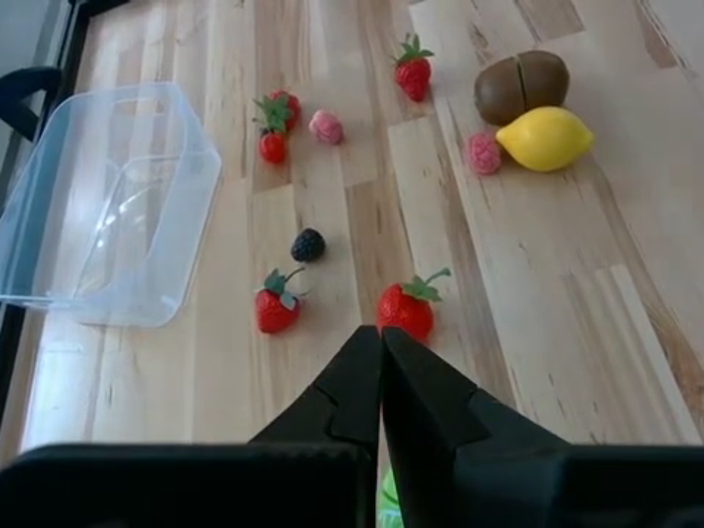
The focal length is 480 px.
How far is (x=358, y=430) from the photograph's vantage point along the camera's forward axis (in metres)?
0.060

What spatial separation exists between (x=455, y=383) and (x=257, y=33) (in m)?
0.513

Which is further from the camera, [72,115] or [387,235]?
[72,115]

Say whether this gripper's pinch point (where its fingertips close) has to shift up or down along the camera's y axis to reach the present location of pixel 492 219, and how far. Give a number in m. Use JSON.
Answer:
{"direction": "up", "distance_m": 0.051}

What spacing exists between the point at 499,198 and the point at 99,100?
17.91 inches

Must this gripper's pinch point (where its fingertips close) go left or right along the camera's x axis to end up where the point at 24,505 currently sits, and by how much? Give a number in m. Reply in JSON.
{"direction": "left", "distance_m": 0.032}

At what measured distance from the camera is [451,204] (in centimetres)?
34.8

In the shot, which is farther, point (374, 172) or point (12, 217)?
point (12, 217)

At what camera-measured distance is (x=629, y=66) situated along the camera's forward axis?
0.355 meters

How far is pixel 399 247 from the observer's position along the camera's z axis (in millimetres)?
344

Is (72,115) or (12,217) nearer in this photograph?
(12,217)

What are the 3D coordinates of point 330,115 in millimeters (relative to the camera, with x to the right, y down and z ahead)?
(-18, -123, 395)

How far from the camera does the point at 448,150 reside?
1.211 feet

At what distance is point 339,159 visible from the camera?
39.6 cm

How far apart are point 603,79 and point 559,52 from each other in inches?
1.77

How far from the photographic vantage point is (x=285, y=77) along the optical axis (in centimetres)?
45.8

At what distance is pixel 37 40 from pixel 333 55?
106.18 inches

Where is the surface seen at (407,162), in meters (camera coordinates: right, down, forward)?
(0.043, -0.080, 0.375)

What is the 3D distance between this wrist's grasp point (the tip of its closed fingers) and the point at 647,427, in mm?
220

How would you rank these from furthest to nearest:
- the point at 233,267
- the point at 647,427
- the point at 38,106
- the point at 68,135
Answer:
the point at 38,106
the point at 68,135
the point at 233,267
the point at 647,427

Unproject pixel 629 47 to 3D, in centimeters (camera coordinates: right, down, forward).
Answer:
(21.1, -16.4, 36.2)

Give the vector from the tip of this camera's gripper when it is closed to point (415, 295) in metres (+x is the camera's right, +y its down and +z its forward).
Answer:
(0.032, 0.000, 0.192)

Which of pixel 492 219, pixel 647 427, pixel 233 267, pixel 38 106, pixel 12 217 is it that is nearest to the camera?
pixel 647 427

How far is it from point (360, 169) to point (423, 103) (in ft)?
0.257

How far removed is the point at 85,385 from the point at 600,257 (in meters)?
0.387

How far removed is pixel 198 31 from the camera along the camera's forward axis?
0.531 metres

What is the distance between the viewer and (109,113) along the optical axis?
20.18 inches
